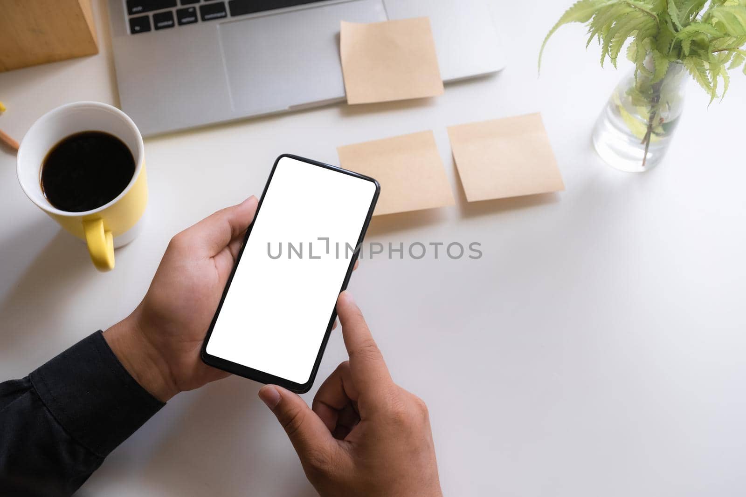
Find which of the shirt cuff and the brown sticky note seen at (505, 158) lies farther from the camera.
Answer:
The brown sticky note
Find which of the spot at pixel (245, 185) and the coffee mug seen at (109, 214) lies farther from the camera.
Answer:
The spot at pixel (245, 185)
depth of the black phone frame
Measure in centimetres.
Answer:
48.4 cm
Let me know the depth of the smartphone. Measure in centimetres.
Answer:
48.6 cm
